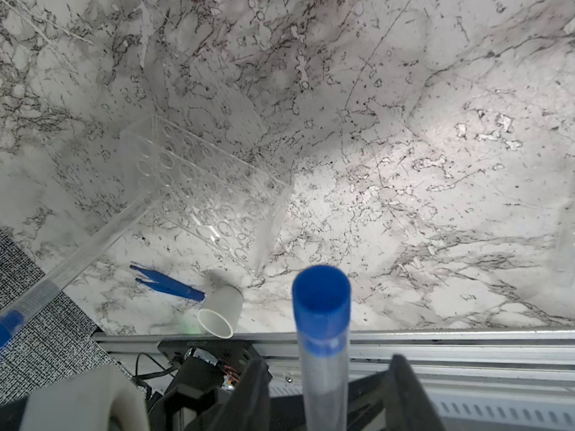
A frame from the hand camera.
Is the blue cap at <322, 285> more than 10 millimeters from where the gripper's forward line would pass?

Yes.

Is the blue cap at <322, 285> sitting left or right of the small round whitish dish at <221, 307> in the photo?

Right.

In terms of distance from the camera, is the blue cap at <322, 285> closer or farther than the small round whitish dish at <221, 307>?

Closer.

